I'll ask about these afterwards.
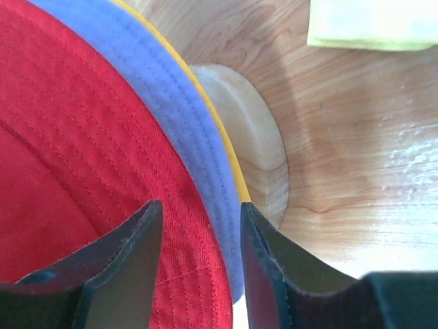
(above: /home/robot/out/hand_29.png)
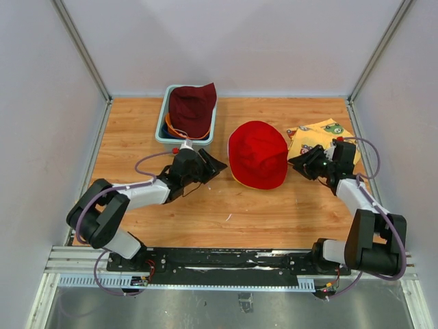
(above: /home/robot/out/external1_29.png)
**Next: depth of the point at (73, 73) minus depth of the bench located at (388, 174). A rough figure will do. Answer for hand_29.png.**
-34 mm.

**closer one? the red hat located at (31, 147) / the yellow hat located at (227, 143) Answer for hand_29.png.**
The red hat.

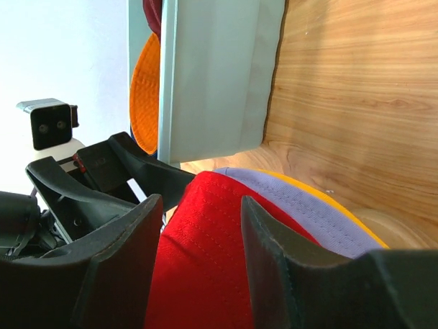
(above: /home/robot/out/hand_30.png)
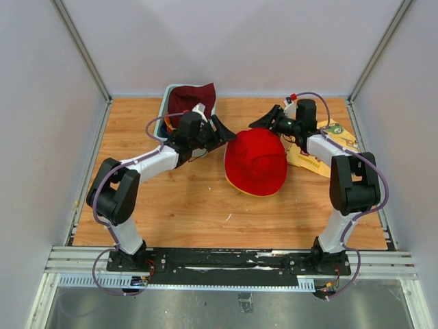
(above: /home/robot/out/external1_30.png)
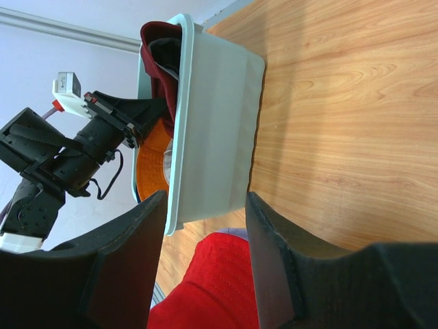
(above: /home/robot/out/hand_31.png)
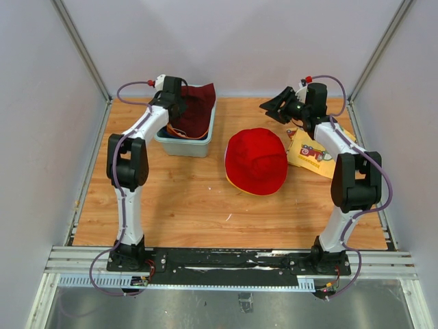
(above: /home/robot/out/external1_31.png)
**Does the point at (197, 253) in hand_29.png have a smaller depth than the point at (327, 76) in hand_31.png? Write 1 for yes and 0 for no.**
1

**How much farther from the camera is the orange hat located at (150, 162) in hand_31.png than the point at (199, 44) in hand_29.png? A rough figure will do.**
212 mm.

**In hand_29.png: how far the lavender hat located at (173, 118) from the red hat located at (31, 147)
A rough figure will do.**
61 mm.

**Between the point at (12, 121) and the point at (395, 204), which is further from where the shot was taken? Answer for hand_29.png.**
The point at (395, 204).

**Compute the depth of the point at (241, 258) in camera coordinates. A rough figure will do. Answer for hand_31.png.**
206 mm.

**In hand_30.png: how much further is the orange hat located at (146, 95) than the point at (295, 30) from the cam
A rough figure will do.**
119 mm.

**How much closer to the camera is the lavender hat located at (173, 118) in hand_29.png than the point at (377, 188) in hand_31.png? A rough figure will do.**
94 mm.

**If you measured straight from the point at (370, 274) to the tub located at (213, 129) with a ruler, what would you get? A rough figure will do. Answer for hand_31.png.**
337 mm.

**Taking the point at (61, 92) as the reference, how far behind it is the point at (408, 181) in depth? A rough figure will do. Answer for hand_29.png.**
26 mm.

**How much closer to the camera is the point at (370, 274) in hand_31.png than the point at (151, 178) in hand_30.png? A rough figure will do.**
253 mm.

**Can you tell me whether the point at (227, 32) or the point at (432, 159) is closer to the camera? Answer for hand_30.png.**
The point at (432, 159).

